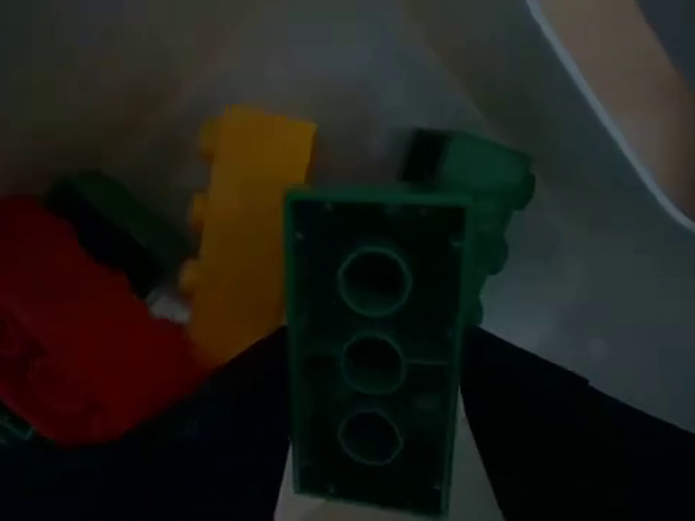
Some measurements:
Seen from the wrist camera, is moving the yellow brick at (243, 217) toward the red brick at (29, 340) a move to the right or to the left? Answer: left
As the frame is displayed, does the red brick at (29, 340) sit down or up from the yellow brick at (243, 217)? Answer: down
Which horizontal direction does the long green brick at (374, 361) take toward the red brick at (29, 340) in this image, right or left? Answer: left
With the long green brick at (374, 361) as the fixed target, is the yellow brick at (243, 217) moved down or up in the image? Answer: down
